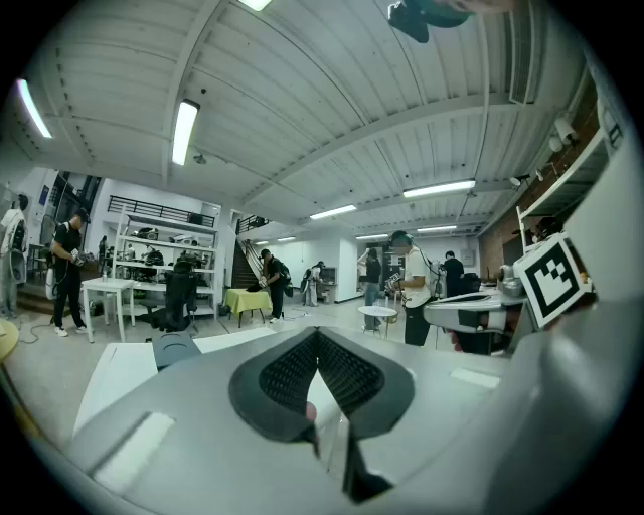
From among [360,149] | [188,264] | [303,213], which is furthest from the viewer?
[303,213]

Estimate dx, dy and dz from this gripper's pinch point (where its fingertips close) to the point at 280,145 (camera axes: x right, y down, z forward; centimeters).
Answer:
(-56.7, -167.6, 181.0)

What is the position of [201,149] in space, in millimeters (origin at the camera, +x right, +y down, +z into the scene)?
(-1843, -1678, 1753)

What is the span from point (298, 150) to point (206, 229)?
91.94 inches

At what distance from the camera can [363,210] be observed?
374.3cm

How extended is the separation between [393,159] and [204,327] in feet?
14.181

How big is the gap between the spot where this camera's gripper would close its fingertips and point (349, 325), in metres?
3.476

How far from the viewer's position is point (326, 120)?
1490 millimetres

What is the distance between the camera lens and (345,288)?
5576 mm

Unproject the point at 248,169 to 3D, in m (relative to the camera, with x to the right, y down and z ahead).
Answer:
(-1.191, -1.457, 2.246)

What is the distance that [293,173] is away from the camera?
2.323 m

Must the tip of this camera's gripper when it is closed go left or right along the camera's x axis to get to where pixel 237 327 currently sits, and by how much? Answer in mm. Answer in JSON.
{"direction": "left", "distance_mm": 1506}

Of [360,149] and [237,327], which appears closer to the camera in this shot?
[360,149]

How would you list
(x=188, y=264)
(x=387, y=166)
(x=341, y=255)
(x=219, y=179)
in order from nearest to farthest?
(x=188, y=264)
(x=387, y=166)
(x=219, y=179)
(x=341, y=255)

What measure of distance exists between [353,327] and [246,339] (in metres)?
2.841

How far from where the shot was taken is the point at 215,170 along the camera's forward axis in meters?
2.365

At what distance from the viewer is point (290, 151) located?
205.2 centimetres

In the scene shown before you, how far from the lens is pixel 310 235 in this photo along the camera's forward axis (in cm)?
611.6

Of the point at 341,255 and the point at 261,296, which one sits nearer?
the point at 261,296

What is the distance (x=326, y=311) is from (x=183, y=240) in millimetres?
3902

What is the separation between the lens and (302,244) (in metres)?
6.250

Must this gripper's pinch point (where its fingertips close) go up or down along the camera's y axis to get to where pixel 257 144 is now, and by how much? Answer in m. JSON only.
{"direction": "up", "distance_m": 1.691}

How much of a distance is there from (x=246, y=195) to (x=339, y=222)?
3.184m

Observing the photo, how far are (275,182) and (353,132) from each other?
62.83 inches

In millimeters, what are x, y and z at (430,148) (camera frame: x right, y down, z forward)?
(1668, -1593, 1673)

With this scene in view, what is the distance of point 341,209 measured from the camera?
3168 mm
